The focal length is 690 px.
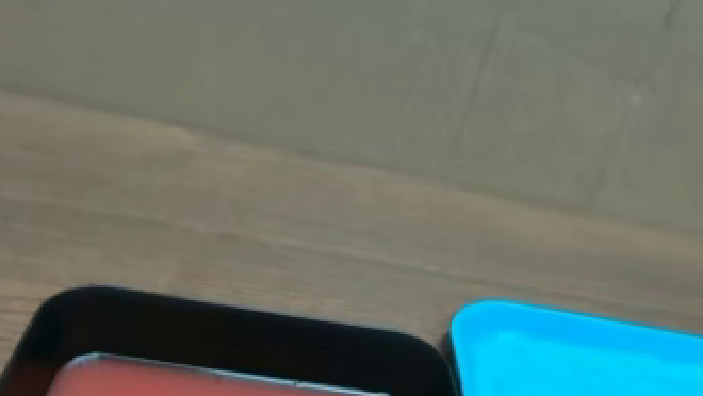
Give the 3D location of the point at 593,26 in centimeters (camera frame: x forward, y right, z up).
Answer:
(56.7, 19.8, 14.0)

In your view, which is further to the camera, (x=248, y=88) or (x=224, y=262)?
(x=248, y=88)

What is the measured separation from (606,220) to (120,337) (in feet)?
1.552

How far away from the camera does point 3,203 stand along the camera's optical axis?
0.439 m

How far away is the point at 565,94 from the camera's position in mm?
591

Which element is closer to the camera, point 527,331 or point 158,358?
point 158,358

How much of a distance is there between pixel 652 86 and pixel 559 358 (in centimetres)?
28.9

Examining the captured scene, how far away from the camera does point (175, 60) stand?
572 millimetres

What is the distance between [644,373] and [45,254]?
1.226 ft

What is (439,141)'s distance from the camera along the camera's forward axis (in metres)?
0.606

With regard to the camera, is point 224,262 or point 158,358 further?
point 224,262

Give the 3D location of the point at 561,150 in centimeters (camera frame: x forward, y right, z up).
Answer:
(61.2, 18.8, 4.2)

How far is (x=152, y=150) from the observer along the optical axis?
1.804ft

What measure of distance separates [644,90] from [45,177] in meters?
0.477

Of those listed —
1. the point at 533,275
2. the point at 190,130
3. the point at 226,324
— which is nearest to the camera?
the point at 226,324

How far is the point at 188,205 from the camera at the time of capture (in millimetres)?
489

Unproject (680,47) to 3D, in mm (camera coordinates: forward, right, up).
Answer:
(575, 277, 126)

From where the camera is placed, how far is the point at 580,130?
605 mm

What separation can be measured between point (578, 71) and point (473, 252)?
186 millimetres

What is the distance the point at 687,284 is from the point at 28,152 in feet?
1.713

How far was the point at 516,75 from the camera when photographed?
0.583 meters

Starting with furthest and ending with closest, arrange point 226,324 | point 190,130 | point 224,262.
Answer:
point 190,130, point 224,262, point 226,324

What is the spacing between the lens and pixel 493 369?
0.400 meters
